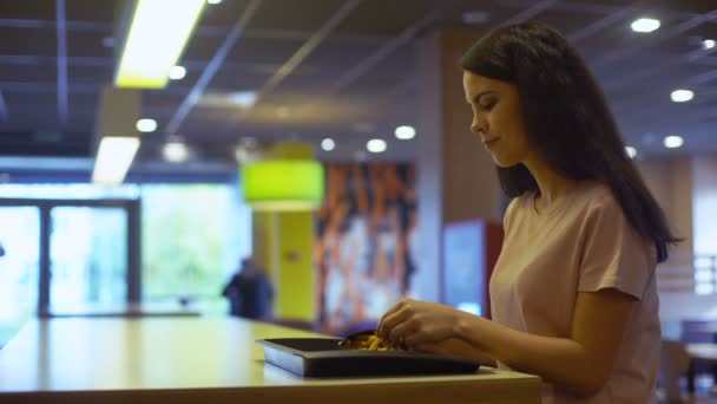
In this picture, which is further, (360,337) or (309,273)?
(309,273)

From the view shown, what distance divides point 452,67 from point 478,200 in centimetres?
96

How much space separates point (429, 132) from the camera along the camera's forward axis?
7145 mm

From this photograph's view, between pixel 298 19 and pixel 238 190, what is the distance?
7.60 m

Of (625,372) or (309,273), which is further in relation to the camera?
(309,273)

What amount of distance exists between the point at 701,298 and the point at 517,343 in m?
4.43

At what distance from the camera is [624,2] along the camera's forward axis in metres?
5.94

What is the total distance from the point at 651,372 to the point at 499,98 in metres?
0.44

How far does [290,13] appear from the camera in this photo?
654 centimetres

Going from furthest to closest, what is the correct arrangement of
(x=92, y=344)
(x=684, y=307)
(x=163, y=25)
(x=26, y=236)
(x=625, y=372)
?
(x=26, y=236) → (x=684, y=307) → (x=163, y=25) → (x=92, y=344) → (x=625, y=372)

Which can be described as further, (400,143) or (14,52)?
(400,143)

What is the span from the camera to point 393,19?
21.9ft

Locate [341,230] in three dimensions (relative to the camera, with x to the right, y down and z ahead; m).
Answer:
(-0.26, 0.44, 15.05)

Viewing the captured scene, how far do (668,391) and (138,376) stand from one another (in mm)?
5485

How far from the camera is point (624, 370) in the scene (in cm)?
132

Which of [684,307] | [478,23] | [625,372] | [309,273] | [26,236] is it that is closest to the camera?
[625,372]

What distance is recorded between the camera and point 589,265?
130 cm

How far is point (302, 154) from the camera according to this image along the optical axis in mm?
13289

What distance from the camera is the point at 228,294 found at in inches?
459

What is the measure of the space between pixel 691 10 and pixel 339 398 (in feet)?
12.8

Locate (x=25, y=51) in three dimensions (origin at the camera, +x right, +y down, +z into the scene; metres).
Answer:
(-2.54, -1.15, 7.46)

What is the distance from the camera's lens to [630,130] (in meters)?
9.06

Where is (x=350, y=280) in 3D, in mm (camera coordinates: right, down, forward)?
(-118, 1202, 14992)
